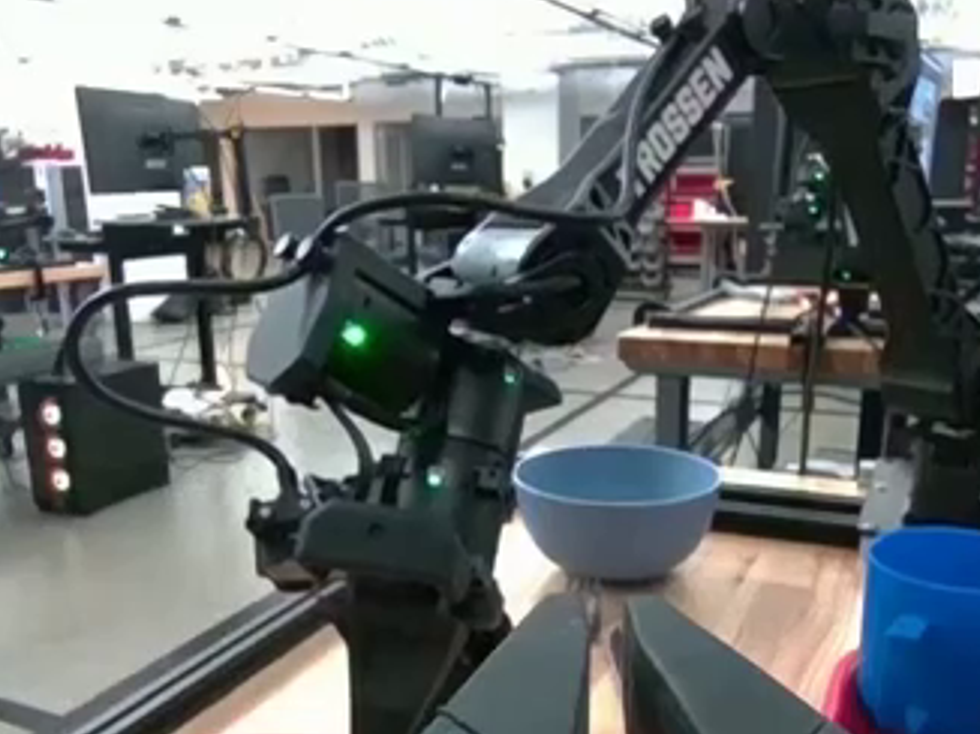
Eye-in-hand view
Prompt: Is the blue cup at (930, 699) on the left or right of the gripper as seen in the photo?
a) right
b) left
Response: a

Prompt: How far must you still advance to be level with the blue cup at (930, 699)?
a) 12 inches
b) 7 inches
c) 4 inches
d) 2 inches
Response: a

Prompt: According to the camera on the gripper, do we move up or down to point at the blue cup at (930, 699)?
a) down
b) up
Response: a

